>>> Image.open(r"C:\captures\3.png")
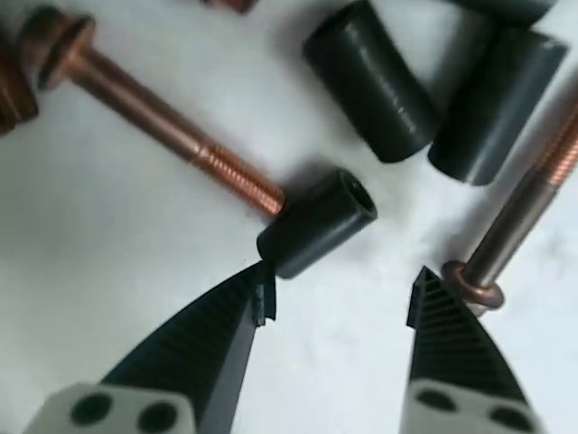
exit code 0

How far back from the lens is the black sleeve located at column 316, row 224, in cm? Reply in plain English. The camera is 11.2 centimetres from the black sleeve located at column 316, row 224.
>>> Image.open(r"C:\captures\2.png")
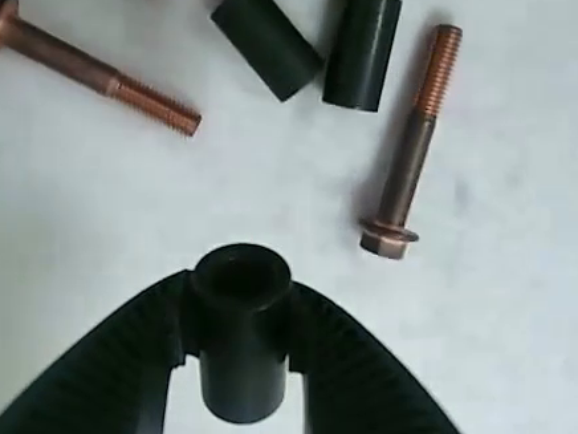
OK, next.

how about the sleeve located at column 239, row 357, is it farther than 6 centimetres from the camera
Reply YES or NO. YES
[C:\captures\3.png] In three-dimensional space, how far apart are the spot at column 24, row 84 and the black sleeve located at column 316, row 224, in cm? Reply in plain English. Roughly 8.3 centimetres.
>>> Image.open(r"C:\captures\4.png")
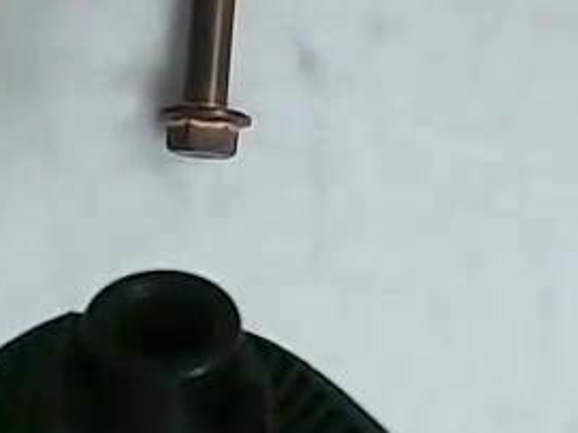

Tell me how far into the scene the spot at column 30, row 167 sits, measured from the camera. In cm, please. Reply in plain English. Close to 21.0 centimetres.
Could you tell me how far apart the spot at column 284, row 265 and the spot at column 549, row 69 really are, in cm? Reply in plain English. They're about 7.5 centimetres apart.
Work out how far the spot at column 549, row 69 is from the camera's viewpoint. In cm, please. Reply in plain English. Looks like 22.7 centimetres.
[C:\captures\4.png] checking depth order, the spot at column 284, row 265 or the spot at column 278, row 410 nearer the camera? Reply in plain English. That would be the spot at column 278, row 410.
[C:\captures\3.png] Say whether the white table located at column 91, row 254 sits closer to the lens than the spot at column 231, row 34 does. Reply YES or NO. NO
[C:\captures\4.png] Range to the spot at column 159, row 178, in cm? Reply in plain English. I'd estimate 21.5 centimetres.
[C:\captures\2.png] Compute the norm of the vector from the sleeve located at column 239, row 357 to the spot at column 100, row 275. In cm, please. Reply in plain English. Just about 9.9 centimetres.
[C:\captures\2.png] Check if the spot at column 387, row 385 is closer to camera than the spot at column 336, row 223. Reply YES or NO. YES
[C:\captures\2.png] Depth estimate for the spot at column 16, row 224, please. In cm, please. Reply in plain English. It's about 19.7 centimetres away.
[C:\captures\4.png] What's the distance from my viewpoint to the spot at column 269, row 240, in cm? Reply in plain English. 21.9 centimetres.
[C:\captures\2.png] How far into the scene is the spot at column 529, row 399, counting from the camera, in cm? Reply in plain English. About 22.5 centimetres.
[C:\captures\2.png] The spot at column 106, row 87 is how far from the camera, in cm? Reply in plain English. The depth is 17.9 centimetres.
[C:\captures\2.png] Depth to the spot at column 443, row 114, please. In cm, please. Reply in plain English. It's about 19.7 centimetres away.
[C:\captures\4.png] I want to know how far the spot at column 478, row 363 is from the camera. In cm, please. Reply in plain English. It's roughly 22.7 centimetres from the lens.
